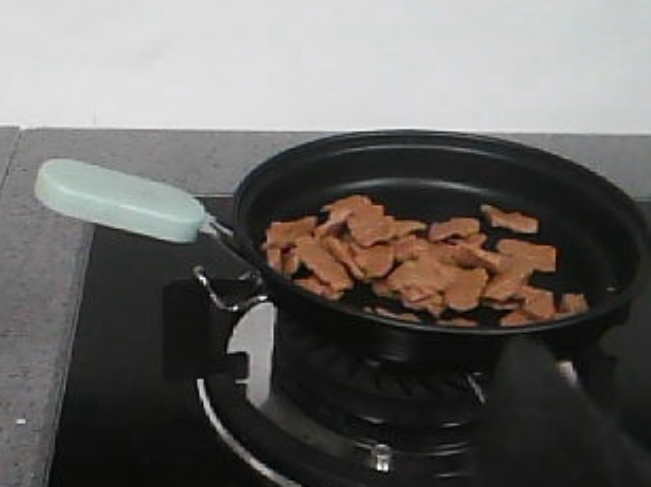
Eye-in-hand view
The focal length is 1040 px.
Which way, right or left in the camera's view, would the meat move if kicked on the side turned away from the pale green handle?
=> left
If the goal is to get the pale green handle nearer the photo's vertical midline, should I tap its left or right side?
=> left
